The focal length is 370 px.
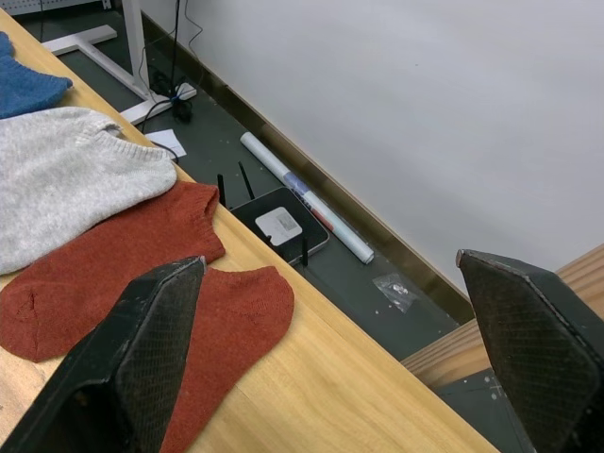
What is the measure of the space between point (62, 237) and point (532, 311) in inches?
12.39

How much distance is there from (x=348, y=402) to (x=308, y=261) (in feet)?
2.62

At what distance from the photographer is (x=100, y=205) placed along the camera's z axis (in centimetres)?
30.4

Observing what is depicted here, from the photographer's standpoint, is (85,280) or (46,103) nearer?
(85,280)

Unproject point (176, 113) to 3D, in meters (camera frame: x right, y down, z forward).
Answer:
(-0.421, -0.363, 1.227)

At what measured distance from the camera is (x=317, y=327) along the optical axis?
293 millimetres

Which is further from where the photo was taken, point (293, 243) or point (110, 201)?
point (293, 243)

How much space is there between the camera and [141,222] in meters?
0.31

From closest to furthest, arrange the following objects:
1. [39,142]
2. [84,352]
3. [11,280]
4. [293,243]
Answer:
[84,352]
[11,280]
[39,142]
[293,243]

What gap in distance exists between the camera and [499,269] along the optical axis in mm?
84

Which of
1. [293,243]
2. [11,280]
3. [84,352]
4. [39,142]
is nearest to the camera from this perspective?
[84,352]

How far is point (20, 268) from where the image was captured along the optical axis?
0.26m

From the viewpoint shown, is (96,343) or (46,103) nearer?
(96,343)

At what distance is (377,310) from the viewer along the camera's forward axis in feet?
3.40

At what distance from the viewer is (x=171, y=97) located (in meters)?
1.24

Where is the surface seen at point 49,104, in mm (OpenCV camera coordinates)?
(-251, -117, 360)

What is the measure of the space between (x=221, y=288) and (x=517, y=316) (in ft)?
0.79

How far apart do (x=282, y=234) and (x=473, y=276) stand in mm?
946

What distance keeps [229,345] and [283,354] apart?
41mm

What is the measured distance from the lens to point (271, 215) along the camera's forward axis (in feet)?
3.49

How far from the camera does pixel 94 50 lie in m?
1.29

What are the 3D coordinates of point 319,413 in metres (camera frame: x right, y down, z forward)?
(0.012, 0.134, 0.255)
